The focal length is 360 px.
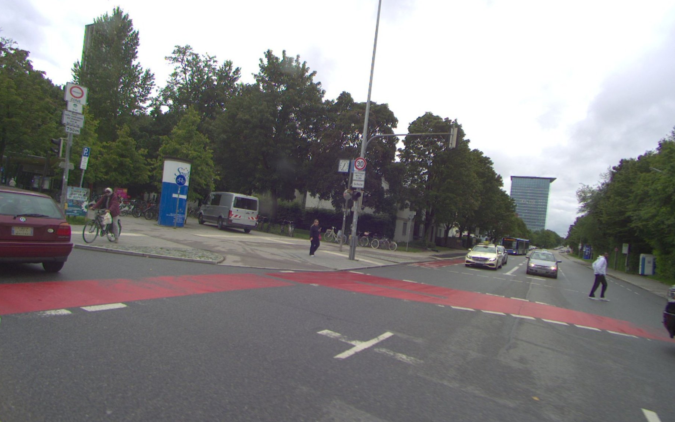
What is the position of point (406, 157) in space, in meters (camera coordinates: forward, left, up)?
(39.58, -7.45, 5.53)

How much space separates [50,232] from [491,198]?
49699 mm

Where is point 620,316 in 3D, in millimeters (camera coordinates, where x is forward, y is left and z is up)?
(10263, -8138, -2898)

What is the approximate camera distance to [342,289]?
9.00 m

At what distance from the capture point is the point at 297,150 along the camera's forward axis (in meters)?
30.8

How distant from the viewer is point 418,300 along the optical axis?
8.61m

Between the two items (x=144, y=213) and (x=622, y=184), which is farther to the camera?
(x=622, y=184)

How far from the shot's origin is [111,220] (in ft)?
38.5

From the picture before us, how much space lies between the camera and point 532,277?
18781mm

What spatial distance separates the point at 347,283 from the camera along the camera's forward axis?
10094 mm

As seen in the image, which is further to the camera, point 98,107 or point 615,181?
point 615,181

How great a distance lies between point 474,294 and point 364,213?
87.2ft

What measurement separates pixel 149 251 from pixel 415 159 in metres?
32.6

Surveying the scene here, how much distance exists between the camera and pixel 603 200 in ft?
160

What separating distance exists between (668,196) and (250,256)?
998 inches

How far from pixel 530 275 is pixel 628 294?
4.58 m

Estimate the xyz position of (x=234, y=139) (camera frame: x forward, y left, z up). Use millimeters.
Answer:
(33991, 9485, 6274)

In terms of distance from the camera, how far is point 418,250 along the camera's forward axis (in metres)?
31.3

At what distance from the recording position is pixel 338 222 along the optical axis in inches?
1519

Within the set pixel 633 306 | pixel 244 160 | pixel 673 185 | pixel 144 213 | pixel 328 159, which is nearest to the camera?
pixel 633 306

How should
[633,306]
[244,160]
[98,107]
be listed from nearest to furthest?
1. [633,306]
2. [244,160]
3. [98,107]

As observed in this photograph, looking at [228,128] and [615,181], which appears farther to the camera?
[615,181]

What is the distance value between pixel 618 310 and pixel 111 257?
1488 cm
